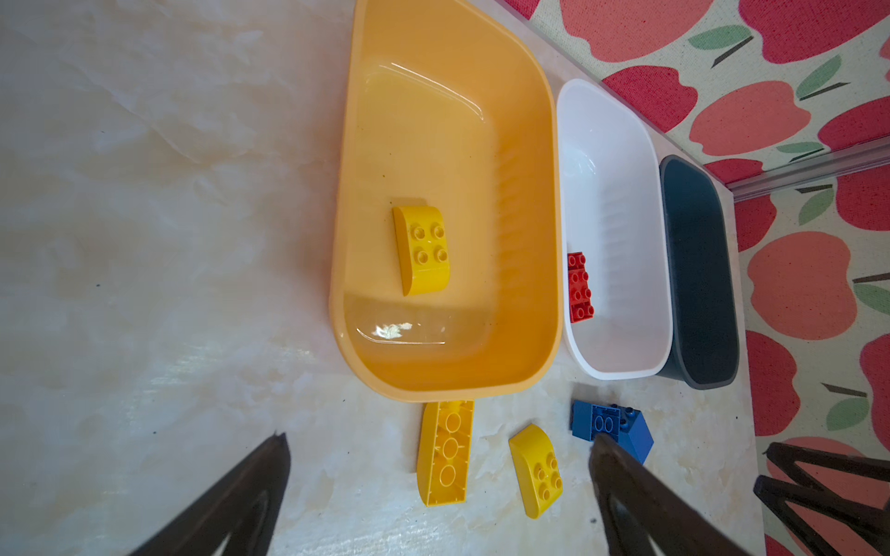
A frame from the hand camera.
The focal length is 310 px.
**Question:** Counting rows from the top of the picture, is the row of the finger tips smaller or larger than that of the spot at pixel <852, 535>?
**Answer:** smaller

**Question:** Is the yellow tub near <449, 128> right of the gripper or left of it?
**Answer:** right

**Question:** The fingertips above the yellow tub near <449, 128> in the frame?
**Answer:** no

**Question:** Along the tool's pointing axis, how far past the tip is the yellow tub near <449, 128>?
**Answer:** 23.6 cm

